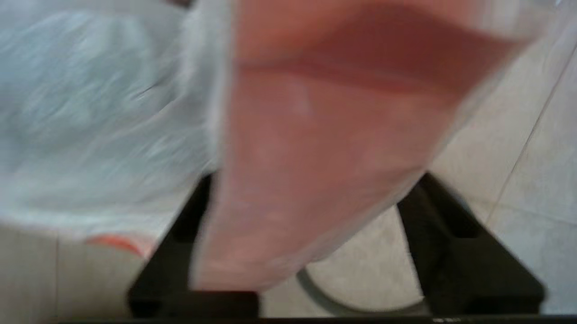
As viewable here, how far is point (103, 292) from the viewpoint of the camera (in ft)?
1.381

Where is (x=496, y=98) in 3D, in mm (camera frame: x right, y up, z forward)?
(222, 70, 308)

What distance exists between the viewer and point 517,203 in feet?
1.129

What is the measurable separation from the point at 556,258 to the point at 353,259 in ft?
0.834

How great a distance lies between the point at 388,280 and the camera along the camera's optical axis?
1.297 feet

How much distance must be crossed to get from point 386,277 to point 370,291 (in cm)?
3.1

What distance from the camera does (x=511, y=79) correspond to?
301 millimetres

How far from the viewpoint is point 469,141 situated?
1.070 feet

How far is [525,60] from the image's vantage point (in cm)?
29.4

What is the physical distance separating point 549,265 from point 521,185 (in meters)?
0.125

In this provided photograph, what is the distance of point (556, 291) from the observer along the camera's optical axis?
1.239 ft

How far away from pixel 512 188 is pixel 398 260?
164 millimetres

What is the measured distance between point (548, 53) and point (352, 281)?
34.7 centimetres

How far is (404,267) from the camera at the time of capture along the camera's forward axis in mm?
392

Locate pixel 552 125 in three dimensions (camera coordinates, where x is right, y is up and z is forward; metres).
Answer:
(0.286, 0.041, 0.312)

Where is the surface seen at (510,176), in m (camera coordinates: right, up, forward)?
(0.256, -0.015, 0.334)

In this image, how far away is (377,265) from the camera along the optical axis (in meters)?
0.389

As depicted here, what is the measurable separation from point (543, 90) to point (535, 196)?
0.413 feet
